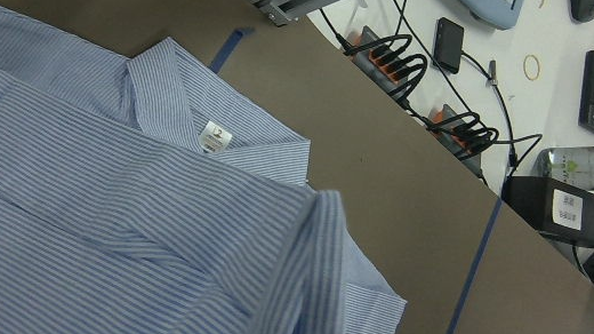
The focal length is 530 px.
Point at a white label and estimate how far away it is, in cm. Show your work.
Location: (566, 205)
Endpoints: (565, 226), (568, 194)
Apparent size = sqrt((568 - 565)^2 + (226 - 194)^2) = 32 px
True size ≈ 4.9 cm
Distance = focal length * true size / apparent size = 530 * 4.9 / 32 = 81.2 cm
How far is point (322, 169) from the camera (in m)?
0.521
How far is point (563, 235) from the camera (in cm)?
80.5
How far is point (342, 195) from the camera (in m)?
0.532
